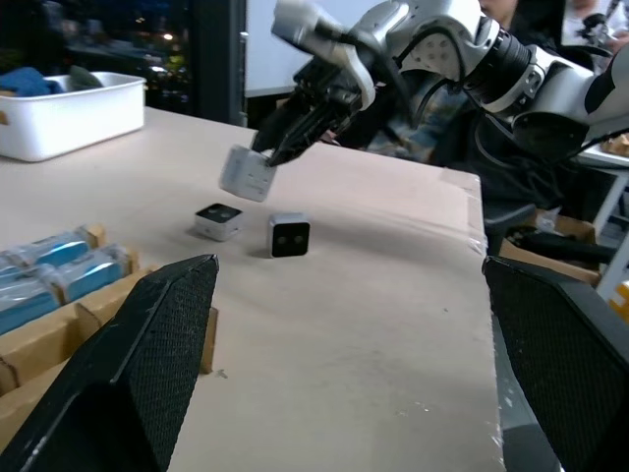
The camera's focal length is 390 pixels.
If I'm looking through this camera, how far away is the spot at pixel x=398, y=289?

~0.358 meters

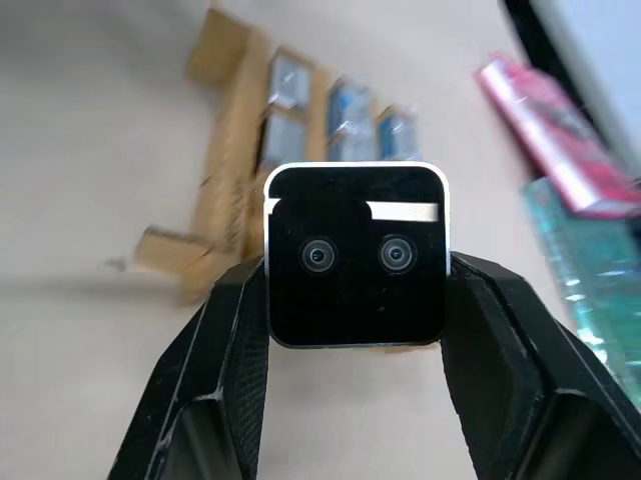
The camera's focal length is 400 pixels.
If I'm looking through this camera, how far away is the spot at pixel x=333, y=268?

~0.091 meters

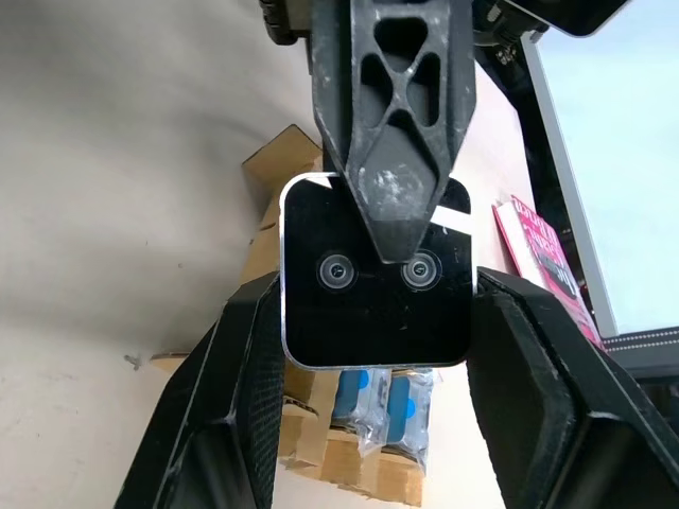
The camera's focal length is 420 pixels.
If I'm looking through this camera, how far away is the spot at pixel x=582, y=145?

~0.840 meters

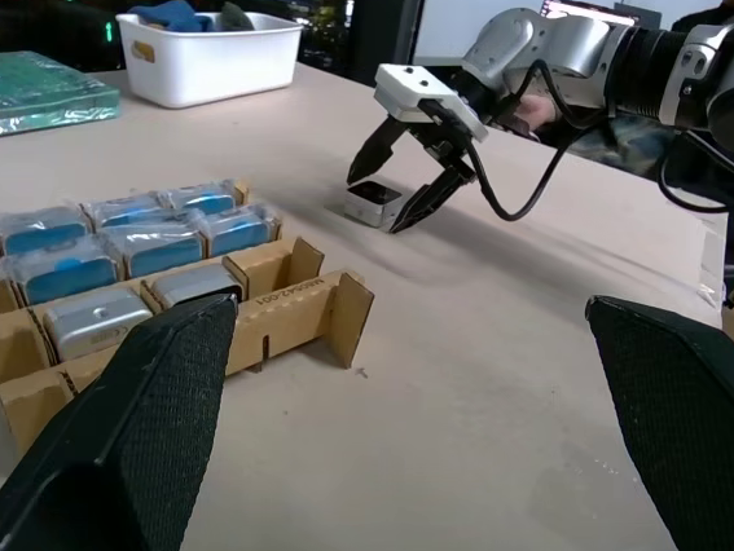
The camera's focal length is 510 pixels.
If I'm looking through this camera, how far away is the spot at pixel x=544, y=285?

~0.396 meters

